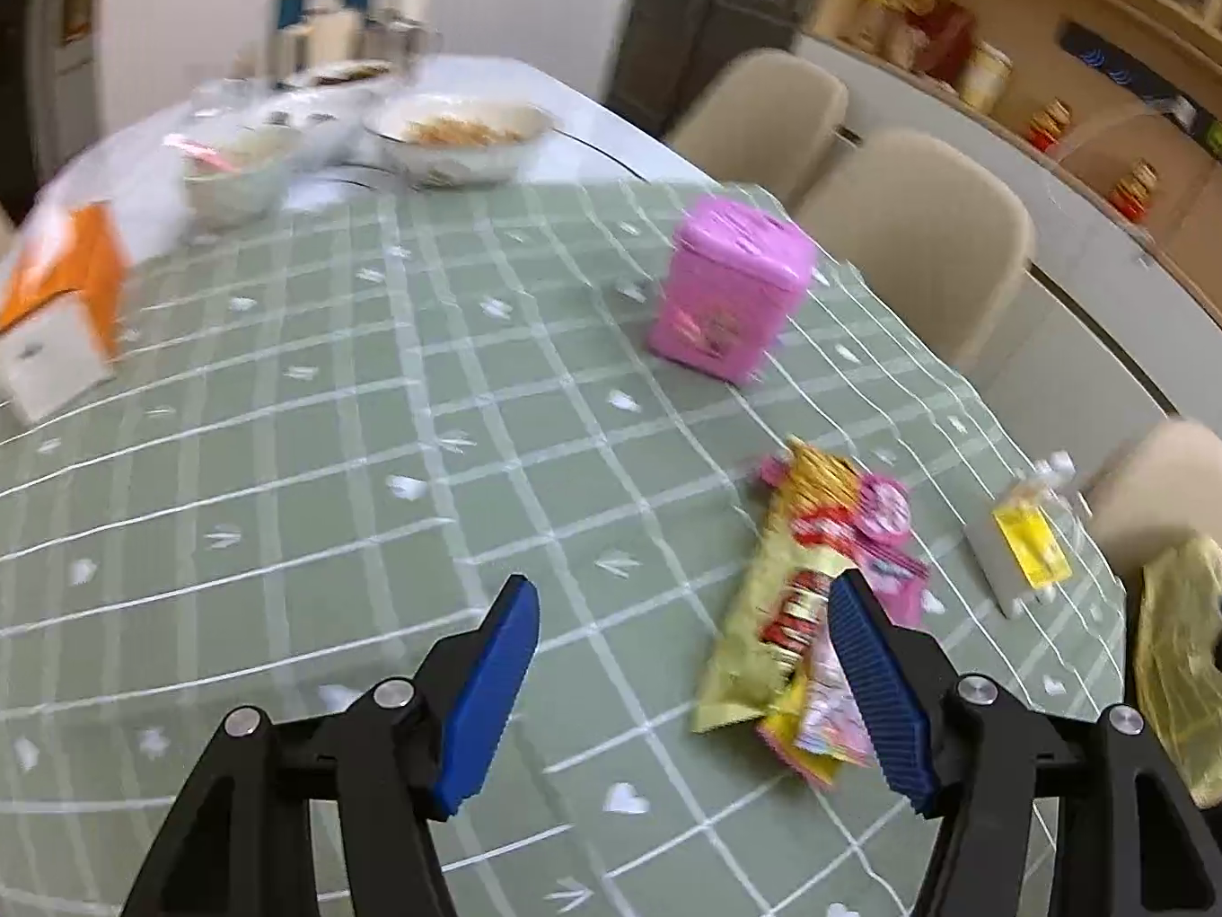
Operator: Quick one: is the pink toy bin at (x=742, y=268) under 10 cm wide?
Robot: yep
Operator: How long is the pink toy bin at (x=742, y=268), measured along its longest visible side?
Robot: 10.6 cm
